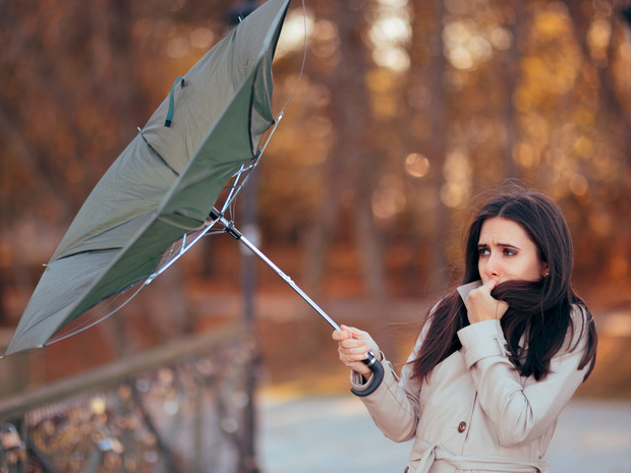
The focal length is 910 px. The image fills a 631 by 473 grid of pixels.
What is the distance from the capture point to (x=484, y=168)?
19666 mm

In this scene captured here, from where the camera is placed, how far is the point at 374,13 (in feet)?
52.6

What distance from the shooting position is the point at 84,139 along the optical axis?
1524 cm

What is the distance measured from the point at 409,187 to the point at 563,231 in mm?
17356

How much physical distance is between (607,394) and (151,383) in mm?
9464

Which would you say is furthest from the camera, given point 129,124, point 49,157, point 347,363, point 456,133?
point 456,133

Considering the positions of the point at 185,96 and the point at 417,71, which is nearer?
the point at 185,96

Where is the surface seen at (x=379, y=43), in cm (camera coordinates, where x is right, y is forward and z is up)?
(116, 1667, 353)

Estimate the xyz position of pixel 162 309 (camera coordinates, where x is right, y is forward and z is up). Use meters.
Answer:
(-2.62, 15.63, -1.25)

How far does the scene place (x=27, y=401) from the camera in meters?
3.67

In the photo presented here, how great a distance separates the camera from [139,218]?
2.59 metres

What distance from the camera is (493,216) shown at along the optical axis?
2.70 meters

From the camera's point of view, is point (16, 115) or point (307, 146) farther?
point (307, 146)

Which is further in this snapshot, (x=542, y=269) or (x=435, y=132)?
(x=435, y=132)

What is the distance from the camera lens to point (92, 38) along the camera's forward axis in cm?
1462

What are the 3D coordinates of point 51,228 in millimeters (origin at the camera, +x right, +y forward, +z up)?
(-7834, 27076, 242)

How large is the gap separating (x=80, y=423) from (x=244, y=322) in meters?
3.35

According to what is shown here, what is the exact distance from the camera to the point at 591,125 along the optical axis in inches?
693

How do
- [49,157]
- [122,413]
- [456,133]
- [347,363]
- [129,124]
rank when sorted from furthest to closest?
[456,133] > [49,157] > [129,124] > [122,413] > [347,363]

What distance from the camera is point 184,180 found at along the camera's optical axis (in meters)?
2.15

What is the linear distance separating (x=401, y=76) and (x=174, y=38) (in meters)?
4.59

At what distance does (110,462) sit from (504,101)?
48.9ft

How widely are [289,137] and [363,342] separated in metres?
19.7
